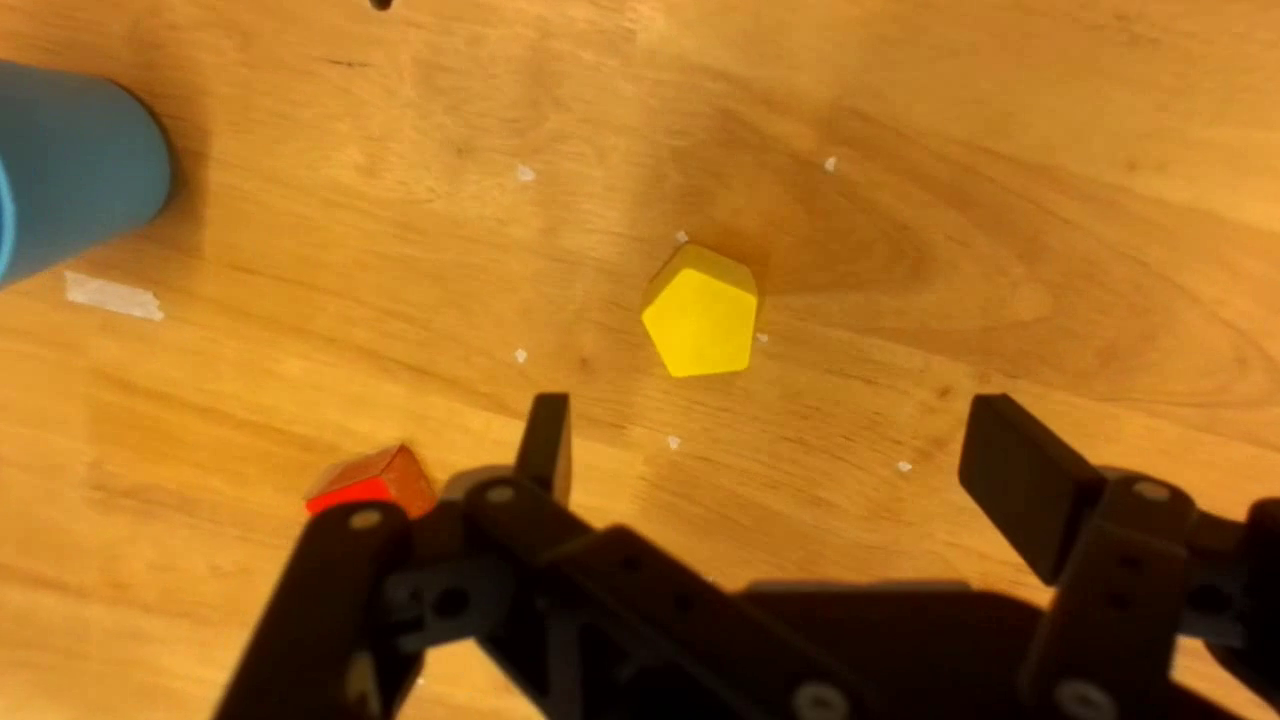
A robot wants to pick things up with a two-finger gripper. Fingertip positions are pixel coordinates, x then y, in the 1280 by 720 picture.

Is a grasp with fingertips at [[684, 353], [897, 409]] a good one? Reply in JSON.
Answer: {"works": false, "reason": "finger_hits_object"}

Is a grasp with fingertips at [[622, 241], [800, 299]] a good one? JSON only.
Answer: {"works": true}

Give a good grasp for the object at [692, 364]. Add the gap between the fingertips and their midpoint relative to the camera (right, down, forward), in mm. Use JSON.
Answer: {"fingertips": [[620, 295], [781, 304]], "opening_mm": 59, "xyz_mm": [21, -23, 267]}

